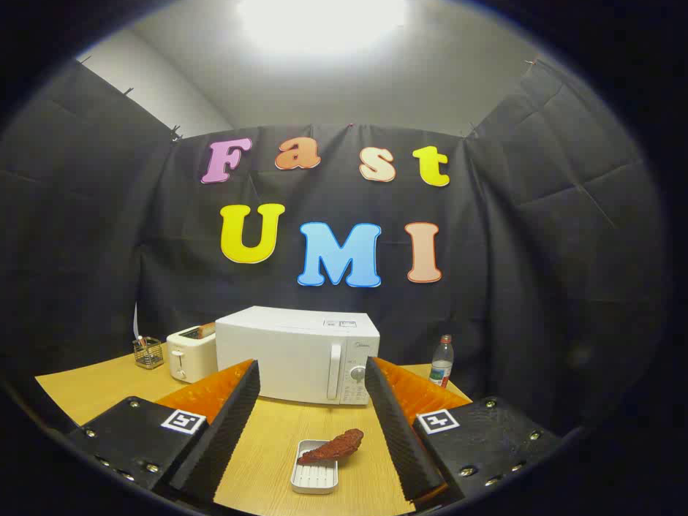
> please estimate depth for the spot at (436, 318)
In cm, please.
94.7 centimetres
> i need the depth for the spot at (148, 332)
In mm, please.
837 millimetres
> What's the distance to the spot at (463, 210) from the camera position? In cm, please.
103.1 centimetres
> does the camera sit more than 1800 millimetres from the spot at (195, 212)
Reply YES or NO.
NO
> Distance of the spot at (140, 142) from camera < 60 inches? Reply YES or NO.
YES
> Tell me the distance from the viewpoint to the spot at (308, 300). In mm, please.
950 millimetres
